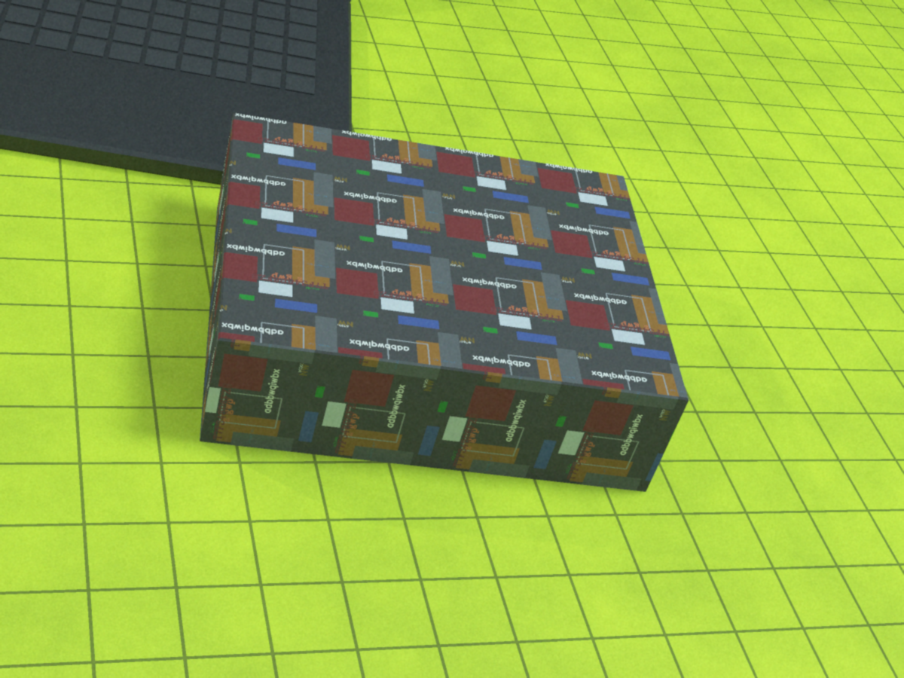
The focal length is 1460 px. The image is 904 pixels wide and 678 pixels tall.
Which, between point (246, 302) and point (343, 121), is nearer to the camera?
point (246, 302)

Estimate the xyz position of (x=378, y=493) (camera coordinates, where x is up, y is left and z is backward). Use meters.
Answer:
(-0.064, 0.030, -0.602)

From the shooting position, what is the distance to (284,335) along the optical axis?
0.574 meters

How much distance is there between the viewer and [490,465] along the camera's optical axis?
62.1 cm

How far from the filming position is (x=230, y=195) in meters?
0.635

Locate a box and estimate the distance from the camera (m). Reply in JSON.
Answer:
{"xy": [434, 310], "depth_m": 0.608}

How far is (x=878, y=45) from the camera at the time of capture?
1059mm

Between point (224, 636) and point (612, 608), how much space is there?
15.7 cm

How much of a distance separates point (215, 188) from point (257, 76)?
9.5 centimetres

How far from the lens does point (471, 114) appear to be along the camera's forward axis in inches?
33.43

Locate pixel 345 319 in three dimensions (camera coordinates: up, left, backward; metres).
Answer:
(0.008, 0.043, -0.590)

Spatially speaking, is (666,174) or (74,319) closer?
(74,319)

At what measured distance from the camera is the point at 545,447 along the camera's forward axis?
616 millimetres

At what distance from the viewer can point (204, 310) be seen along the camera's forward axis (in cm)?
66.2

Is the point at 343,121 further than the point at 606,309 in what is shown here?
Yes

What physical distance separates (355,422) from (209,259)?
139mm

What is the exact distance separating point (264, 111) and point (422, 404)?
0.250 meters

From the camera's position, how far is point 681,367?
715mm
